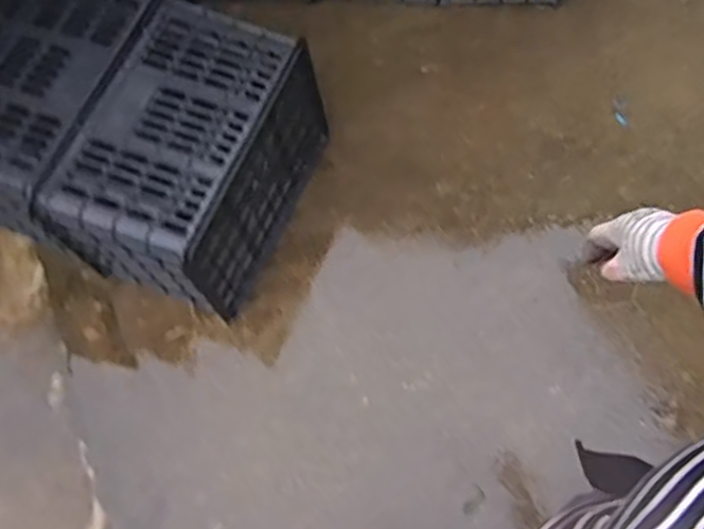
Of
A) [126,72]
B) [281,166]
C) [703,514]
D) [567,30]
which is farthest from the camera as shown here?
[567,30]

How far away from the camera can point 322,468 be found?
136.3 cm

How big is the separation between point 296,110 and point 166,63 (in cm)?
26.2

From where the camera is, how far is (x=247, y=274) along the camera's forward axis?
4.876 feet

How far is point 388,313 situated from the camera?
1.463 meters

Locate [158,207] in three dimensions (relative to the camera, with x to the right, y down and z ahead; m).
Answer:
(-0.311, -0.093, 1.254)

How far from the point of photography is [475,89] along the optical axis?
164.3cm

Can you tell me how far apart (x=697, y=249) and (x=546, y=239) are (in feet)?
3.092

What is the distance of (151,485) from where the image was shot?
138.3cm

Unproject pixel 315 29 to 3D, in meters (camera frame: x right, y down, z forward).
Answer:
(-0.082, -0.545, 1.749)

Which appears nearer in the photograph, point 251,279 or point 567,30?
point 251,279

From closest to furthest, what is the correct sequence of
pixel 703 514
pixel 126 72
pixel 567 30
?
pixel 703 514 → pixel 126 72 → pixel 567 30

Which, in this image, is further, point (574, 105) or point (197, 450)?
point (574, 105)

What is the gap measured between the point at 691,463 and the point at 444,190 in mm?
1267

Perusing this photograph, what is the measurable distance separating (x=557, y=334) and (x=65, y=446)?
93.1 centimetres

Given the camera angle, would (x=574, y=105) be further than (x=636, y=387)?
Yes

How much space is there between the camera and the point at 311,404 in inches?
55.49

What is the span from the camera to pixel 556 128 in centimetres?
159.4

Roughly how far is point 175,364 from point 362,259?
1.346ft

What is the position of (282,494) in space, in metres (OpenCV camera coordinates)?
(-0.121, 0.409, 1.350)

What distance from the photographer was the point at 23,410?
145.2cm

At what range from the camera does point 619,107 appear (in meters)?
1.587

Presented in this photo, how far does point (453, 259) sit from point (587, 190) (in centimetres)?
32.4
